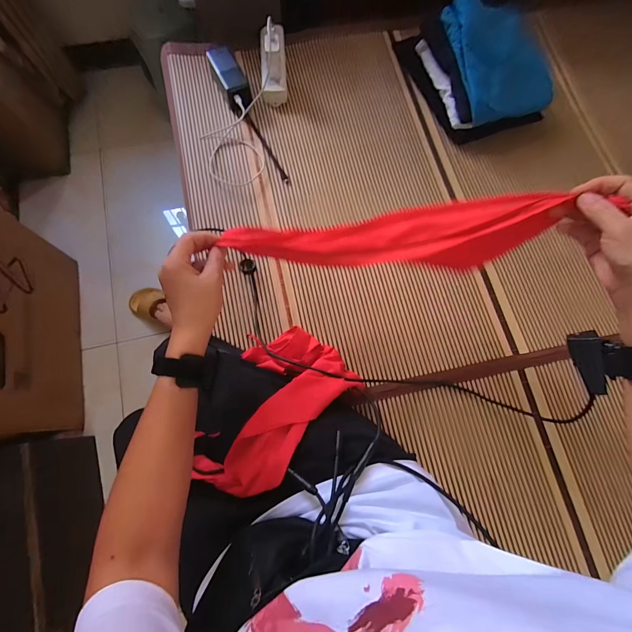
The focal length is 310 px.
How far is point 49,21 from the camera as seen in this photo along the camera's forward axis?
1.098 m

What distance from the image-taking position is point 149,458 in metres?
0.291

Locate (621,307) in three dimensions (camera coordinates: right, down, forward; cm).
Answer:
(32.2, -0.8, 34.5)

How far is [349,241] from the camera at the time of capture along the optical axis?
1.412 feet

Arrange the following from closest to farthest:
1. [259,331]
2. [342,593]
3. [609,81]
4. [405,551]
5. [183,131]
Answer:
[342,593], [405,551], [259,331], [183,131], [609,81]

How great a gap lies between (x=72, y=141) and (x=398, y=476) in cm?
167.7

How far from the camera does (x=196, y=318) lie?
1.128 ft

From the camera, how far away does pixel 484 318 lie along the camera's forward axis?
0.612 metres

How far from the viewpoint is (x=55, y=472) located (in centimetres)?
75.3

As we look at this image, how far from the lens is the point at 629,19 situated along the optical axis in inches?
41.55

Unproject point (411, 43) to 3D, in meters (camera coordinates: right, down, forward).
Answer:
(0.234, -0.680, 0.824)

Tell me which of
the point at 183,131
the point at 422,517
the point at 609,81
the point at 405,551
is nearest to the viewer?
the point at 405,551

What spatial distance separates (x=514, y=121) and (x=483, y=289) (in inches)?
17.91

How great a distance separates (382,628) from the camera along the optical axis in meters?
0.209

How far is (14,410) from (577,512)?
1.187 metres

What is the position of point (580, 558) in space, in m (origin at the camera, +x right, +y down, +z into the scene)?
(0.421, 0.389, 0.499)

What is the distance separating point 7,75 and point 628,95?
1.952 metres

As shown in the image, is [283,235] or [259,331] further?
[259,331]

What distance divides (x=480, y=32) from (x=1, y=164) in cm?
142.8

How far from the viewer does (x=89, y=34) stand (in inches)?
46.37

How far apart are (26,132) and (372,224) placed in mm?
1286

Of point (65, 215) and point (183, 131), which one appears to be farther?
point (65, 215)

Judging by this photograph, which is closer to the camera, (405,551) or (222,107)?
(405,551)
